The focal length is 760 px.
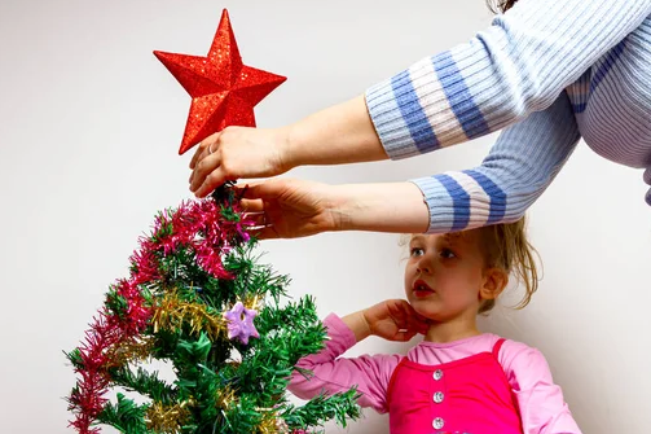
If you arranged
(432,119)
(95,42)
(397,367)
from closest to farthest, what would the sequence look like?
1. (432,119)
2. (397,367)
3. (95,42)

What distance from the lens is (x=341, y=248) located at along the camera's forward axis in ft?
4.57

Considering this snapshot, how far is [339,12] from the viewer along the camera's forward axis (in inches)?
57.8

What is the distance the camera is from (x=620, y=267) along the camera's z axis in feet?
4.69

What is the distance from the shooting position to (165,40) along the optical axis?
4.61 ft

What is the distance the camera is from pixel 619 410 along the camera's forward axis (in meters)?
1.37

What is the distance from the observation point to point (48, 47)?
1381mm

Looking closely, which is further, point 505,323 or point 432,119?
point 505,323

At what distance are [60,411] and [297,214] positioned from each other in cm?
57

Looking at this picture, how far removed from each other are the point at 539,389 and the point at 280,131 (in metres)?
0.58

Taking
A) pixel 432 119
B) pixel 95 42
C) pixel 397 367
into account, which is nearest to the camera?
pixel 432 119

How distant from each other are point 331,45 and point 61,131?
522 millimetres

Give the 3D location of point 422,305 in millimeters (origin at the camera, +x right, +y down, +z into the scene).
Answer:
(153, 138, 1190)

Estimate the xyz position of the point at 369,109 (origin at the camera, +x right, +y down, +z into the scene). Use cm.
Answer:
(4, -11, 75)

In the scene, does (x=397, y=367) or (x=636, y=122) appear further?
(x=397, y=367)

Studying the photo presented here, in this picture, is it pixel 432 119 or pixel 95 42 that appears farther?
pixel 95 42

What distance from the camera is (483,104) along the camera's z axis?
2.37ft

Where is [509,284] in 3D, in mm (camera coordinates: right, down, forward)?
(346, 127, 1423)

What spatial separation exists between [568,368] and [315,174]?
0.59 meters

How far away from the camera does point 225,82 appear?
885 mm

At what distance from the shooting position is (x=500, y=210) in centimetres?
104

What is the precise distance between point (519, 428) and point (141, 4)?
992 millimetres

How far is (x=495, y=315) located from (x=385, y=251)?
0.24 meters
